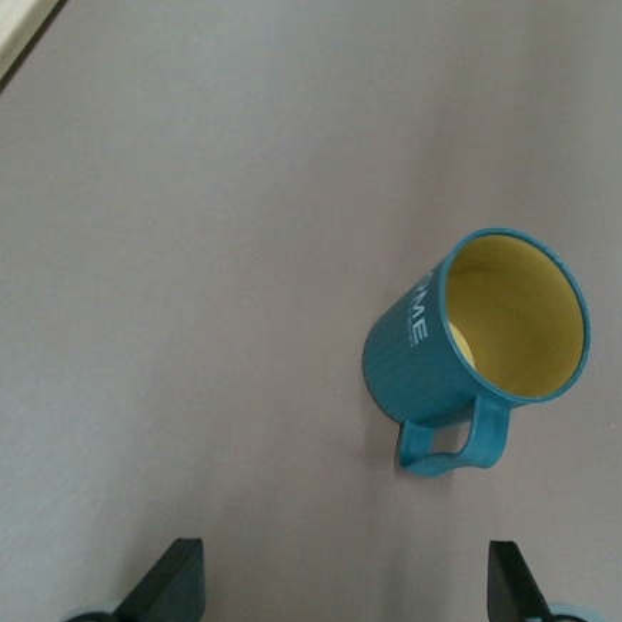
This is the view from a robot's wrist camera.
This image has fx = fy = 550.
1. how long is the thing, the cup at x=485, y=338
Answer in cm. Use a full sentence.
Lengthwise, the cup at x=485, y=338 comes in at around 11.6 cm.
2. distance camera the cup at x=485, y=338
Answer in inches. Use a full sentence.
The cup at x=485, y=338 is at a depth of 12.0 in.
